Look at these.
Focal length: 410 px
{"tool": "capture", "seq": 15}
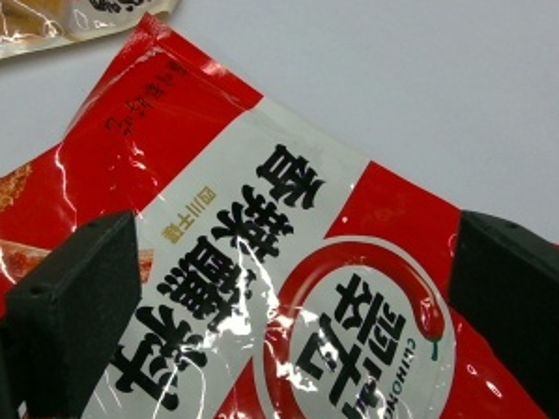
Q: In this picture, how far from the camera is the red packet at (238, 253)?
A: 15 cm
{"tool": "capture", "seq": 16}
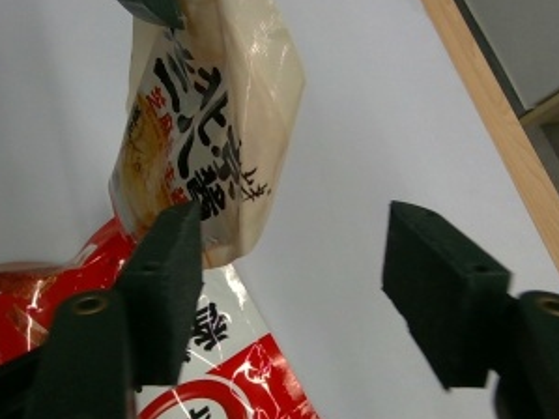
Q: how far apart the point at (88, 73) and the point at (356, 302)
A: 26 cm
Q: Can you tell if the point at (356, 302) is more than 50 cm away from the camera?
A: nope
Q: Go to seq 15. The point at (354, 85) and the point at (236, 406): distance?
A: 17 cm
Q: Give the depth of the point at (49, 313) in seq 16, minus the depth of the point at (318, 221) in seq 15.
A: 5 cm
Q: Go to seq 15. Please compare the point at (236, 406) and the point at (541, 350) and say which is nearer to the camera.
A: the point at (541, 350)
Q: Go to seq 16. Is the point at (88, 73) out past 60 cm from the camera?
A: nope
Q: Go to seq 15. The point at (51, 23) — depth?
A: 18 cm
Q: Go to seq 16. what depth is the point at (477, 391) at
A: 31 cm
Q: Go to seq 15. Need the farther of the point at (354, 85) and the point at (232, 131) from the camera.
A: the point at (354, 85)
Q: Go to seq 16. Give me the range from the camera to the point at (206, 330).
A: 25 cm
